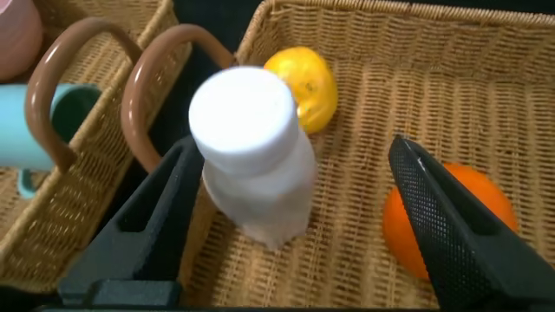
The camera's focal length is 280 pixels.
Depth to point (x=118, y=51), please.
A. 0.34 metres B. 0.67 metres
A.
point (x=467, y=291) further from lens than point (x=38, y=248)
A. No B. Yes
A.
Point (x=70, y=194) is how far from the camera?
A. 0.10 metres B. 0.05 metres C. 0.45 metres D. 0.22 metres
D.
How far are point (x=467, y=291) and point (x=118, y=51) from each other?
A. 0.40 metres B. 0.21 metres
A.
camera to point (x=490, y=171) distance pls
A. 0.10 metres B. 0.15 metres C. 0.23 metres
C.
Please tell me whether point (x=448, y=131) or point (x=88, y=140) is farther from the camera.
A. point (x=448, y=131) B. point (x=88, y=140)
A.
